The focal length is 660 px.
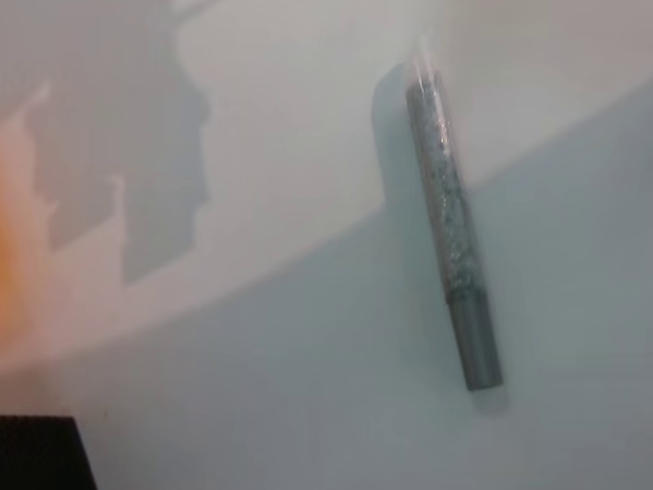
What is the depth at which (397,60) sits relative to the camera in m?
0.264

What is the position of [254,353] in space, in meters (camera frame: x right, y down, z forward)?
(-0.027, 0.041, 0.252)

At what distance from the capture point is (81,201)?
0.290 metres

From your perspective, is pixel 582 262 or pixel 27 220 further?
pixel 27 220

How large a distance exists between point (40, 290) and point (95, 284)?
0.086 ft

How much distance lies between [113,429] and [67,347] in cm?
4.1

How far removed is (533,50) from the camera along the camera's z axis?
250mm

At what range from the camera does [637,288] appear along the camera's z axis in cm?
22.1

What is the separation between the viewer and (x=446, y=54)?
25.9 cm

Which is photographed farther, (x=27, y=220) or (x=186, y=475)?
(x=27, y=220)

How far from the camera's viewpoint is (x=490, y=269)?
0.770ft

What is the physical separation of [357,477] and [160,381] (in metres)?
0.085

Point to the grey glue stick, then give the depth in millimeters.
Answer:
[449, 220], 231 millimeters

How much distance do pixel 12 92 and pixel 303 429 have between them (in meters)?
0.211

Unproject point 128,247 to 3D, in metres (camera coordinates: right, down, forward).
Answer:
(-0.083, 0.001, 0.278)

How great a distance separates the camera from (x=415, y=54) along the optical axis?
0.861ft

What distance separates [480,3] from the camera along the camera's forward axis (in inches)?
10.25
